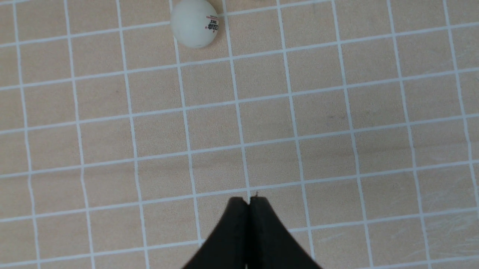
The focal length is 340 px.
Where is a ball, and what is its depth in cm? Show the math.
Position in the image: (193, 21)
Edge pixels: (170, 24), (218, 24)
Size in the image = 218 - 170 = 48 px
Physical size ~ 3.9 cm
Distance from the camera = focal length * physical size / size in the image = 340 * 3.9 / 48 = 27.6 cm
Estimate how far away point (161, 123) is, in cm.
30.1
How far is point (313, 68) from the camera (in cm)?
29.9
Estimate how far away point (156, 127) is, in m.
0.30
